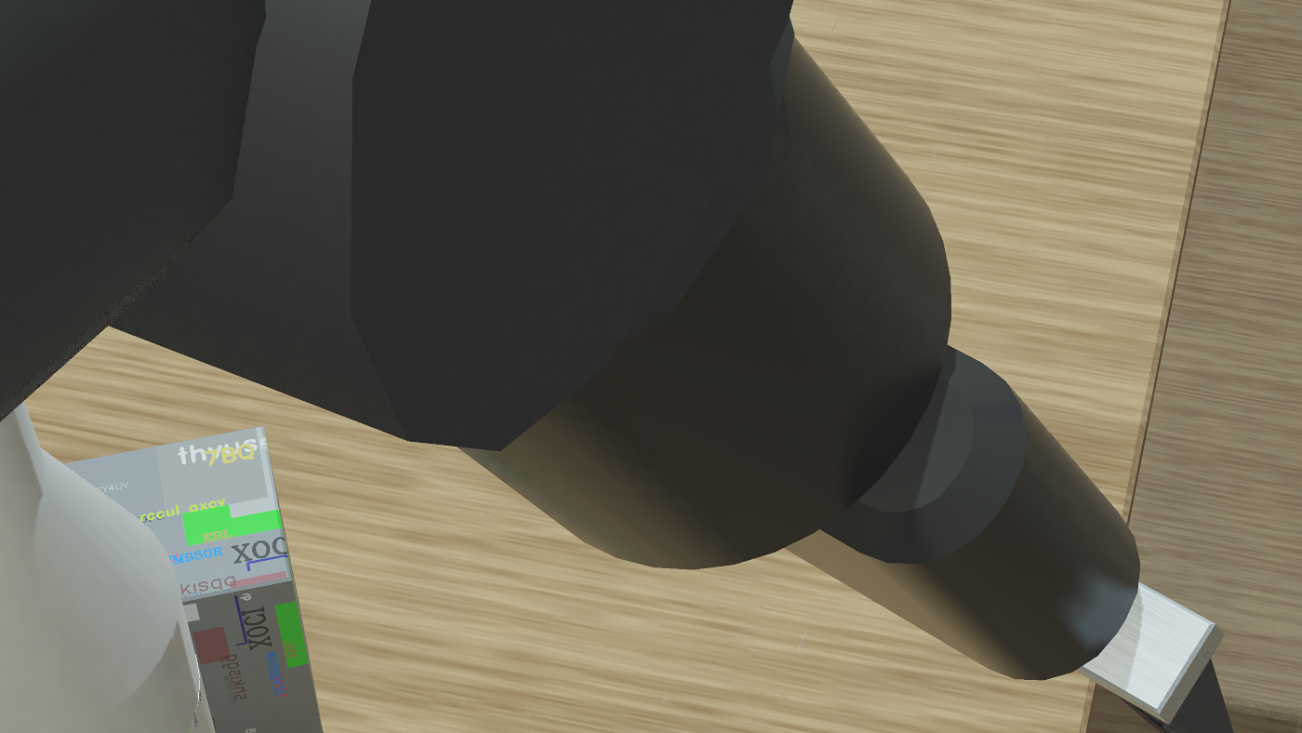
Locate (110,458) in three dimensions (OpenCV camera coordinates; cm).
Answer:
(-15.5, 2.6, 87.7)

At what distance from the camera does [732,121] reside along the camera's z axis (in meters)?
0.300

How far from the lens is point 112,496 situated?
86.8cm

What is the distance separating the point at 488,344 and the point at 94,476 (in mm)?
630

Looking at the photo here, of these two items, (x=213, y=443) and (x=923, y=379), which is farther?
(x=213, y=443)

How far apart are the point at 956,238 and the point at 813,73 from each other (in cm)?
71.0

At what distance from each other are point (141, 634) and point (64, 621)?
23mm

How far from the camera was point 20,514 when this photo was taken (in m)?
0.683

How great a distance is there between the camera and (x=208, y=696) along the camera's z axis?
2.886ft

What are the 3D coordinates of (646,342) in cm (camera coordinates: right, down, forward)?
(0.0, -0.3, 32.6)

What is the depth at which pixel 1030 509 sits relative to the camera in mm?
379

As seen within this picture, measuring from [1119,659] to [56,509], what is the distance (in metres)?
0.339

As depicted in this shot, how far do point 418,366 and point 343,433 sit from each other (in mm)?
760

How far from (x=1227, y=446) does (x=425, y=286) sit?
1.584m

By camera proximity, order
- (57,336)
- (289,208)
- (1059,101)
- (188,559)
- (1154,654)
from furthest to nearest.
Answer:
(1059,101)
(188,559)
(1154,654)
(289,208)
(57,336)

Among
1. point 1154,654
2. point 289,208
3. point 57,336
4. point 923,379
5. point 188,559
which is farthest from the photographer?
point 188,559

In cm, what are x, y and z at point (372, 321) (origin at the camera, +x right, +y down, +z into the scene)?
(-2.2, -0.4, 23.7)

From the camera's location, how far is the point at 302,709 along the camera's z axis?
89.5 cm

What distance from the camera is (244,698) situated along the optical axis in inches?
34.81

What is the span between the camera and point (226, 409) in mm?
1012

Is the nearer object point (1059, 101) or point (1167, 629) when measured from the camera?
point (1167, 629)

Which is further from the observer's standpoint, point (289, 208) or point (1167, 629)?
point (1167, 629)

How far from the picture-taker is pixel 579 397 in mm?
330
